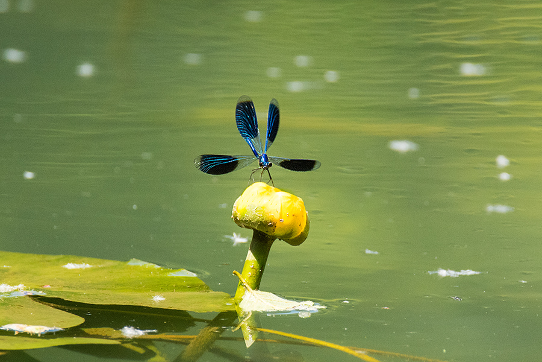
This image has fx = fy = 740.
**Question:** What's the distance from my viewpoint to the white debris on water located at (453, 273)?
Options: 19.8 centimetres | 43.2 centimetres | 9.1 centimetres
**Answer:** 43.2 centimetres

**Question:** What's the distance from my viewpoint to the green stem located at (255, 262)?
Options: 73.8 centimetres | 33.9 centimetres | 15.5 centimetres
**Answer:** 33.9 centimetres

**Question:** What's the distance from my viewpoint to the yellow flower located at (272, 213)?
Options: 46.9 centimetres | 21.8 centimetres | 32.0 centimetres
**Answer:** 32.0 centimetres

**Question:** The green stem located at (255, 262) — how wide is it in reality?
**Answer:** 0.9 centimetres

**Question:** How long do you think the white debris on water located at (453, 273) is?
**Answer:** 3.1 centimetres

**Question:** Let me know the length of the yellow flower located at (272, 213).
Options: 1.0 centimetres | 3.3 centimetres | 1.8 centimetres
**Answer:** 3.3 centimetres

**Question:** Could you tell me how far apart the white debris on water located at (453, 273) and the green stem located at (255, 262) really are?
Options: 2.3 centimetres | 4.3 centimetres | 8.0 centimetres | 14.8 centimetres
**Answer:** 14.8 centimetres

